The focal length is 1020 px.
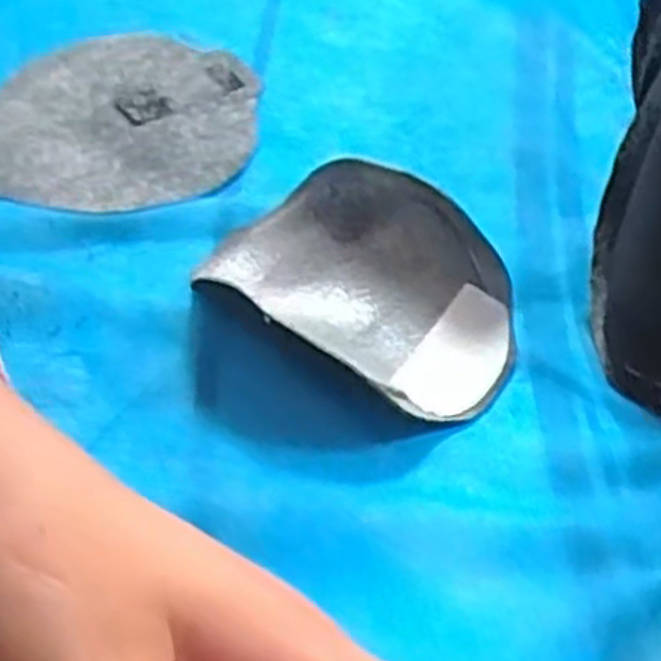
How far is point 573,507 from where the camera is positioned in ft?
1.237

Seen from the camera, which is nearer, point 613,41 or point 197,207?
point 197,207

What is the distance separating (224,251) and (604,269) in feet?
0.567

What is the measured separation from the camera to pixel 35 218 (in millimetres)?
500

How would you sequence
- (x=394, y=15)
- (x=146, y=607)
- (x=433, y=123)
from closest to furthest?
1. (x=146, y=607)
2. (x=433, y=123)
3. (x=394, y=15)

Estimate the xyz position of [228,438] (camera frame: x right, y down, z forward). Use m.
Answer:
(-0.041, 0.044, 0.410)

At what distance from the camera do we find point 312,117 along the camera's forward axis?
561 mm

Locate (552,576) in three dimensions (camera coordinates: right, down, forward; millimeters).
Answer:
(78, 86, 355)

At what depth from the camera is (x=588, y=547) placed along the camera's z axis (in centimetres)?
36.3

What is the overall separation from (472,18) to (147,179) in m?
0.227

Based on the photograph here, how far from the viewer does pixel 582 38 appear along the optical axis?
1.941ft

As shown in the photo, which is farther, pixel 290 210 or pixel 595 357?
pixel 290 210

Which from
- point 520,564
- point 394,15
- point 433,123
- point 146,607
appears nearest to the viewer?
point 146,607

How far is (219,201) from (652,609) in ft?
0.918

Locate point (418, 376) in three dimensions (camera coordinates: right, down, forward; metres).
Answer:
(0.036, 0.019, 0.423)

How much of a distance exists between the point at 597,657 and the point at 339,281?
0.641 ft

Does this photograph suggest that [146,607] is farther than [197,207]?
No

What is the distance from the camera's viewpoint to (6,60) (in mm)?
609

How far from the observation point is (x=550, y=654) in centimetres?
33.6

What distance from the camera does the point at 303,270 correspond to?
46.2 centimetres

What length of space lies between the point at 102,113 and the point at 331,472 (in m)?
0.267

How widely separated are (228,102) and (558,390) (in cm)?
25.0

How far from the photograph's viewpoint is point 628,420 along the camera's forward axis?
409 millimetres
